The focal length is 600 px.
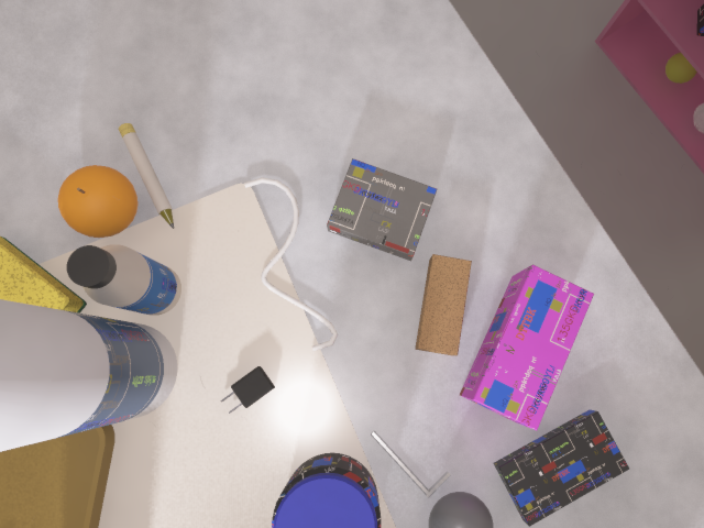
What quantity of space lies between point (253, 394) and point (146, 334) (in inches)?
4.21

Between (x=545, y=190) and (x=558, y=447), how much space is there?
0.817 ft

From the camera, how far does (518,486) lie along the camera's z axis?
53.1 centimetres

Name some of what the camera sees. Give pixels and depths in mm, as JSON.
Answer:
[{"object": "plug", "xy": [251, 387], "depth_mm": 554}, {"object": "box", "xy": [381, 209], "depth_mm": 569}, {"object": "marker", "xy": [146, 172], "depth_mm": 590}]

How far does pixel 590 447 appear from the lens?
53.6 centimetres

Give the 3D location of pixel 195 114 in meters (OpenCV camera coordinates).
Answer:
(-0.158, -0.150, 0.617)

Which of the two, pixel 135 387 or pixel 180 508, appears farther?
pixel 180 508

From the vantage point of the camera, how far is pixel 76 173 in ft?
1.80

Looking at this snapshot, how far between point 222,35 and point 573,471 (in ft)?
1.80

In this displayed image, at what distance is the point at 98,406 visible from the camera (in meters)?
0.42

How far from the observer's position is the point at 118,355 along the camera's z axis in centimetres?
43.8

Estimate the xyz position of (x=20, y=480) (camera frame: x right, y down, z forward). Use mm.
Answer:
(-296, 194, 556)

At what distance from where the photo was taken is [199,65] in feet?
2.05

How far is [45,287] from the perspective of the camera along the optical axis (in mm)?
549

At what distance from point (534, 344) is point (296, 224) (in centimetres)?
25.0

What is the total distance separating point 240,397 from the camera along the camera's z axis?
1.812 ft

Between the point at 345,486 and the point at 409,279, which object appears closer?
the point at 345,486
